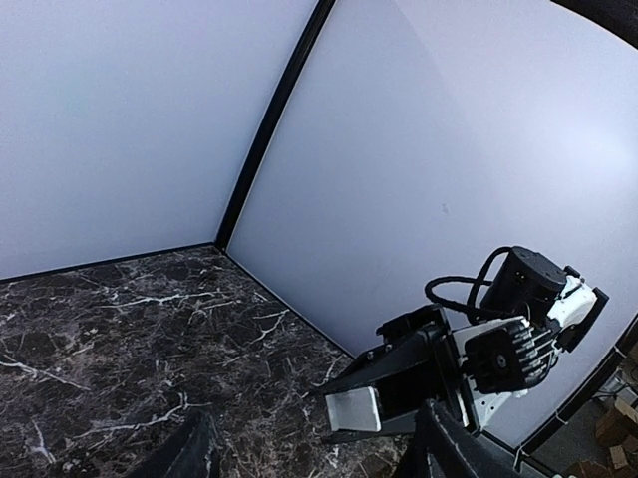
Depth reading at the spot at 479,54 in millimetres? Number only. -> 599
what depth is the spot at 575,336 at
Measure in millimetres. Number only. -> 399
How far off is the spot at 39,378 from whoever took this picture in millimetres? Number only. -> 364
How far does the spot at 488,365 lie from the point of view of this shot in millimetres? Number only. -> 163
